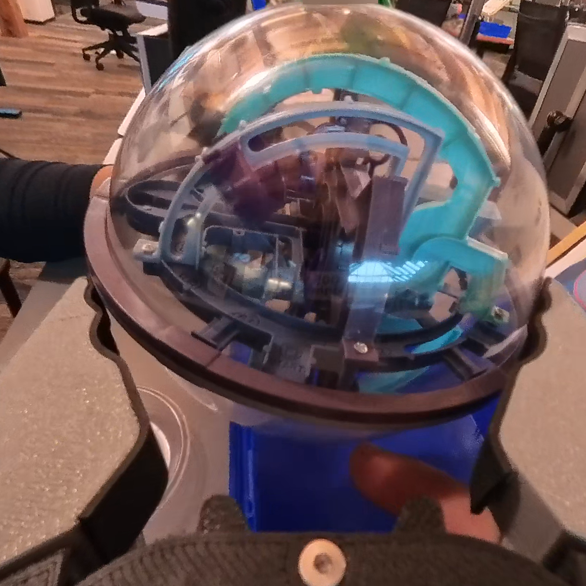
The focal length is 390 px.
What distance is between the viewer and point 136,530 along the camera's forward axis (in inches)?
2.77

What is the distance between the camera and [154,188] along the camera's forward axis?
0.368 feet

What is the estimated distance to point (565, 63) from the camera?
0.760m

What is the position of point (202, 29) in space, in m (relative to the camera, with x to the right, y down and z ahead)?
(-0.053, -0.161, 0.246)

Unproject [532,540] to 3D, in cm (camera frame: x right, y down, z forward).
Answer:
(3.8, 3.9, 5.9)

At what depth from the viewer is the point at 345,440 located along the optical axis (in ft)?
0.401

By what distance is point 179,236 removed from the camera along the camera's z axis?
10.6 cm

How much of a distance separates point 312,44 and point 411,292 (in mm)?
78

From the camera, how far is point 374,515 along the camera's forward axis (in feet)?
0.841

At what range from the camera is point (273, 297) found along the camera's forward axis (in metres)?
0.099

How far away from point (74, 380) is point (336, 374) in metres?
0.057

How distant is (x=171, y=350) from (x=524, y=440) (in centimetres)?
7.6

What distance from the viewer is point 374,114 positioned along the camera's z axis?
0.349 feet

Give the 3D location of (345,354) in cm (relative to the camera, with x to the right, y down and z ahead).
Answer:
(1.4, 1.5, 9.5)

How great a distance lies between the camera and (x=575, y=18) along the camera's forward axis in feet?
8.344
